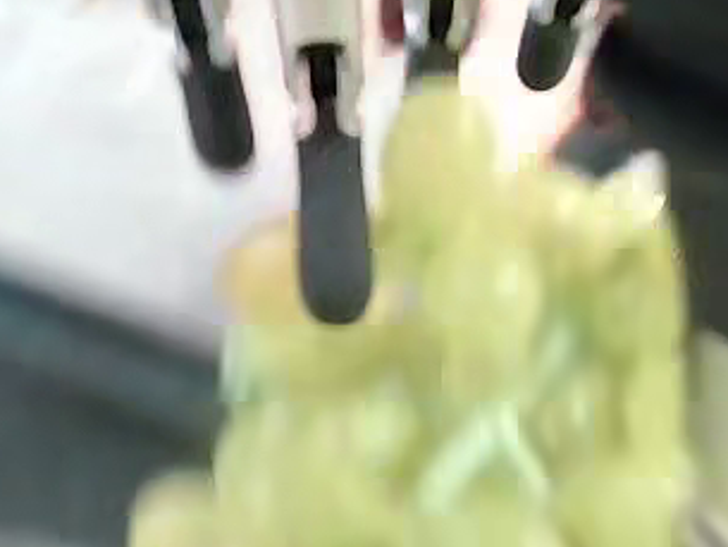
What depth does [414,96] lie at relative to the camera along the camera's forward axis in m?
0.136

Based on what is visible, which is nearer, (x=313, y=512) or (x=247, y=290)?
(x=313, y=512)

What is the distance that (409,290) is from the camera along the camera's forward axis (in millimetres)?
126

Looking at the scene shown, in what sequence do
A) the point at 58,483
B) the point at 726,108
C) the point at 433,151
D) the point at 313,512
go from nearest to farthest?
the point at 726,108, the point at 313,512, the point at 433,151, the point at 58,483

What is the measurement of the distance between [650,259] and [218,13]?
84 millimetres

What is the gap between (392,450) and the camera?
0.370 feet

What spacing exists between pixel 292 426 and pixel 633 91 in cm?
7.7

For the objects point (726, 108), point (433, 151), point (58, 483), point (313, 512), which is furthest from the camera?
point (58, 483)

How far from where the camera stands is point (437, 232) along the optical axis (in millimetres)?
128

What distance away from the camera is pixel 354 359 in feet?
0.407

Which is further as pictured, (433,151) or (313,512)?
(433,151)

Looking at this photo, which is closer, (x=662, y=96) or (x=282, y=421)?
(x=662, y=96)

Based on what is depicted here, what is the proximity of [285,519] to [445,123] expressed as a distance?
7.1 cm

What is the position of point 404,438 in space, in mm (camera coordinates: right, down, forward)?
(6, 26, 114)

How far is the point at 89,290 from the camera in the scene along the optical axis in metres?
0.204

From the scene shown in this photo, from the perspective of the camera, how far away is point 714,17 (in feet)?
0.170

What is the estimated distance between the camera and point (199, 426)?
170mm

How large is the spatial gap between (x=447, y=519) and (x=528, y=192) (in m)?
0.057

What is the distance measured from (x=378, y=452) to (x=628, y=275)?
0.163ft

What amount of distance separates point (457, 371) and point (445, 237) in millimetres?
24

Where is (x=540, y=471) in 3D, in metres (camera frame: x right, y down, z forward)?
(0.026, 0.030, 0.110)

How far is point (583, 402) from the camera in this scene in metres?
0.113

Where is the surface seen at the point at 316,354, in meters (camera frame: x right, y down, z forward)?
(-0.008, 0.014, 0.126)
